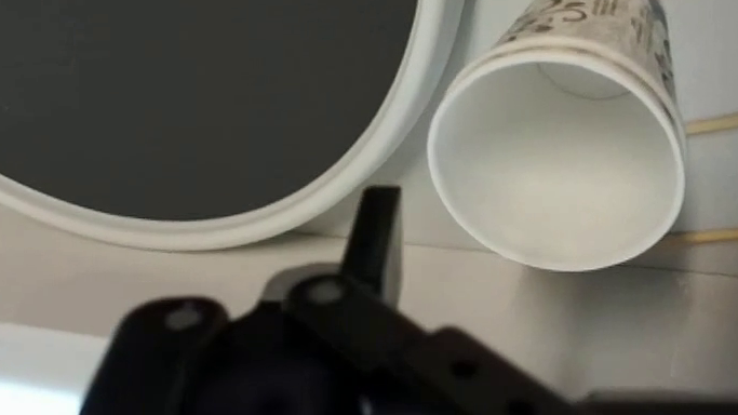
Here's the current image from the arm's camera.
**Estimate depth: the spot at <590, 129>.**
About 11.9 in.

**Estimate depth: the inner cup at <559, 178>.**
About 11.7 in.

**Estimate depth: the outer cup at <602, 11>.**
About 10.5 in.

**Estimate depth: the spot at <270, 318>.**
About 4.7 in.

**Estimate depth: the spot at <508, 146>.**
About 11.6 in.

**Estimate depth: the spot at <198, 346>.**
About 4.2 in.

